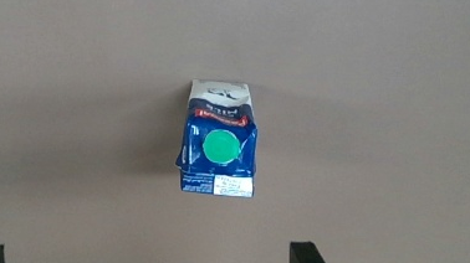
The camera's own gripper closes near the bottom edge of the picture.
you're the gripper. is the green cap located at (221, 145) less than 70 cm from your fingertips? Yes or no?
yes
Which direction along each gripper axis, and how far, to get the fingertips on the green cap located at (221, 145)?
5.4 cm to the right / 4.0 cm down / 29.0 cm forward
